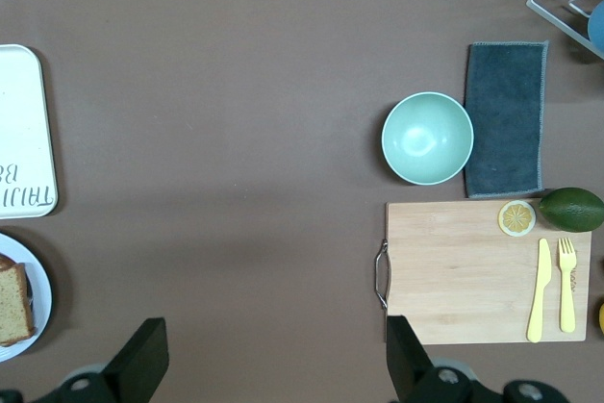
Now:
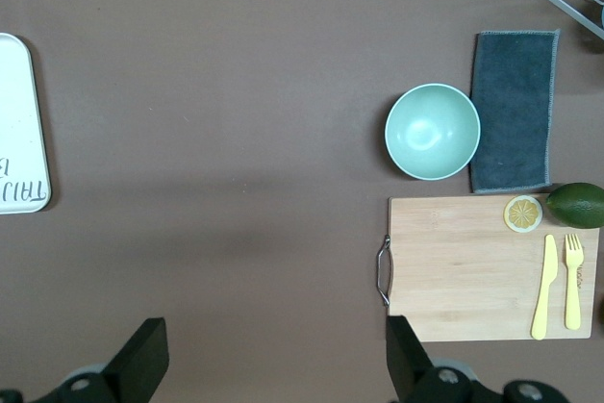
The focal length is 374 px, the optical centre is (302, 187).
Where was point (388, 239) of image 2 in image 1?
[385, 243]
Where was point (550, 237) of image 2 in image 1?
[544, 240]
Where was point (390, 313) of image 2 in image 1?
[389, 314]
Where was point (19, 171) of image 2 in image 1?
[27, 177]
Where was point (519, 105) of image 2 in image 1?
[511, 113]
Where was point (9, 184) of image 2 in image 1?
[17, 189]
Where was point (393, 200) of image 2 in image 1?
[391, 205]
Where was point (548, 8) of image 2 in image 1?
[537, 20]
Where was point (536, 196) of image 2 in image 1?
[529, 201]
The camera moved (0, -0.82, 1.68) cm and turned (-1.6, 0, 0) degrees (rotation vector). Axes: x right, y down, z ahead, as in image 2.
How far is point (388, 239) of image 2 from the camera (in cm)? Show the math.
Match in image 1: (385, 243)
Lens distortion: small
Corrected for the turn = (385, 243) rotated by (1.6, 0, 0) degrees = (385, 232)
Disparity in y = 232 - 239 = -7 px, too small to triangulate
Estimated depth ≈ 58.1 cm
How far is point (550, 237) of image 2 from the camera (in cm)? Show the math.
Match in image 1: (544, 240)
Lens distortion: small
Corrected for the turn = (544, 240) rotated by (1.6, 0, 0) degrees = (543, 229)
Disparity in y = 229 - 237 = -8 px, too small to triangulate
Estimated depth ≈ 57.7 cm
